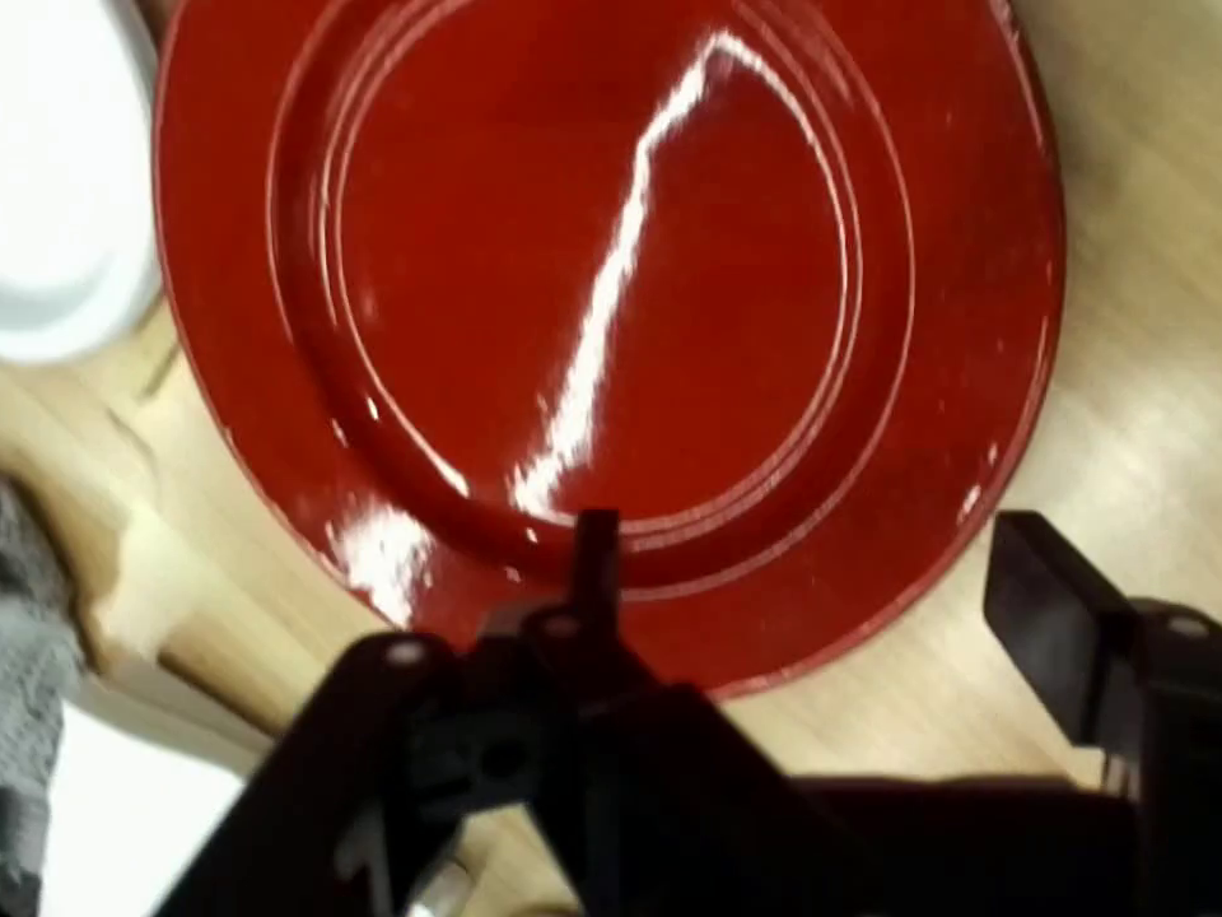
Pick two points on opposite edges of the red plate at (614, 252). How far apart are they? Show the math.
Actual span ≈ 25.6 cm
Opposite edges: (186, 345), (1053, 345)
Span in the image = 1053 − 186 = 867 px
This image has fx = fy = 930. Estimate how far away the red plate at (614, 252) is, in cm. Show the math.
Distance = focal length × actual span / span in the image = 930 × 25.6 / 867 = 27.5 cm
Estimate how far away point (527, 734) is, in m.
0.114
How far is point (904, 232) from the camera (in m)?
0.237
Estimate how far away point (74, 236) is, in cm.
31.9
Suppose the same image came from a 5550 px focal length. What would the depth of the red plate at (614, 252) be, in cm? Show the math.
Distance = focal length × actual span / span in the image = 5550 × 25.6 / 867 = 163.9 cm
